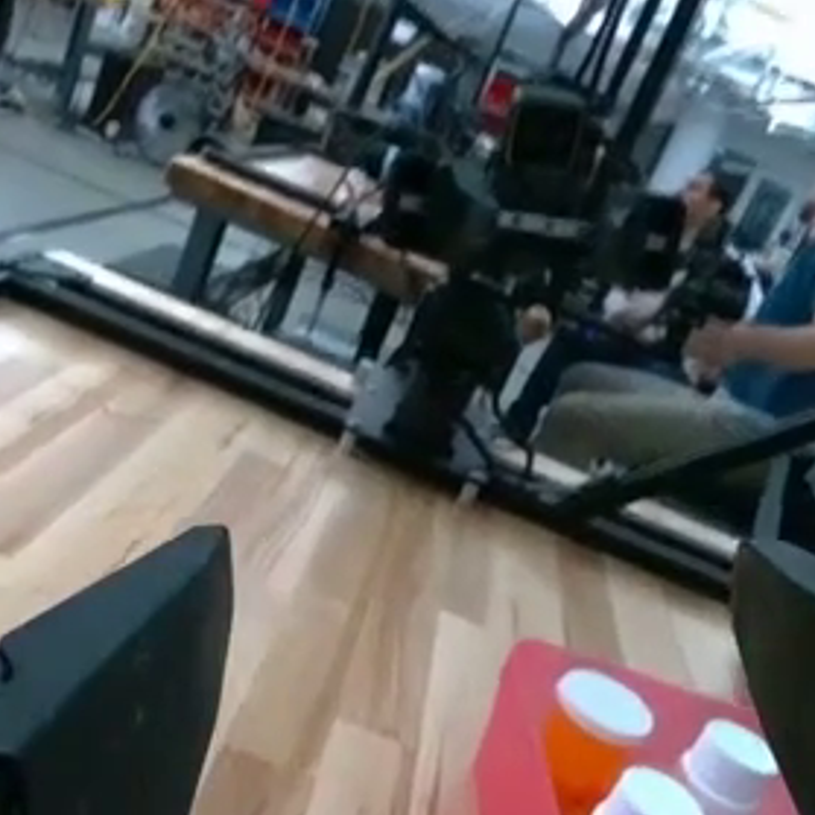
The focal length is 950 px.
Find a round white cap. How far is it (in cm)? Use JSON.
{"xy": [603, 705], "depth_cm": 42.7}
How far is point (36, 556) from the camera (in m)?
0.479
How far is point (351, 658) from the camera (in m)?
0.505
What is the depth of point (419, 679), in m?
0.513
